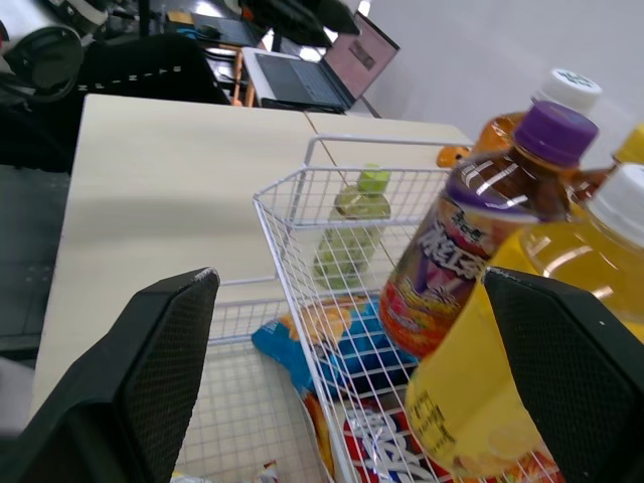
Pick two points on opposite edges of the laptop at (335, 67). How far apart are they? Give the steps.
Physical size ≈ 37.1 cm
Opposite edges: (273, 93), (395, 43)
Size in pixels = √((395 - 273)² + (93 - 43)²) = 132 px
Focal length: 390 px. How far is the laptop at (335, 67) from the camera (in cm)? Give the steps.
Depth = focal length × physical size / size in pixels = 390 × 37.1 / 132 = 109.6 cm
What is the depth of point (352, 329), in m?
0.34
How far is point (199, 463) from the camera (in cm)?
30.8
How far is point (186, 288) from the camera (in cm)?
8.2
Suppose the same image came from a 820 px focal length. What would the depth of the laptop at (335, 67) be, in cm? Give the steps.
Depth = focal length × physical size / size in pixels = 820 × 37.1 / 132 = 230.5 cm
